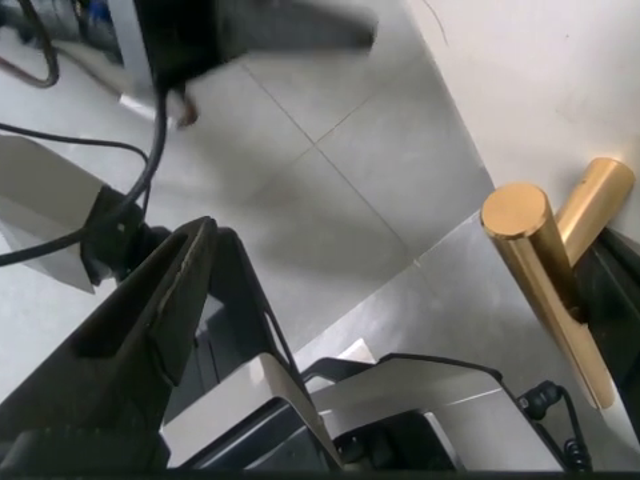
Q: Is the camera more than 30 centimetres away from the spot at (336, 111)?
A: yes
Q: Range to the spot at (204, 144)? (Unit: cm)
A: 60.6 centimetres
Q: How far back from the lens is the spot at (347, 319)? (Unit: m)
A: 0.967 metres
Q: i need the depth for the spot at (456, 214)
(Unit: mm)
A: 838 millimetres
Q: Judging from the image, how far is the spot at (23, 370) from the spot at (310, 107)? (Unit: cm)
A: 61.4 centimetres
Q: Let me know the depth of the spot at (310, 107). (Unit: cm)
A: 60.4 centimetres
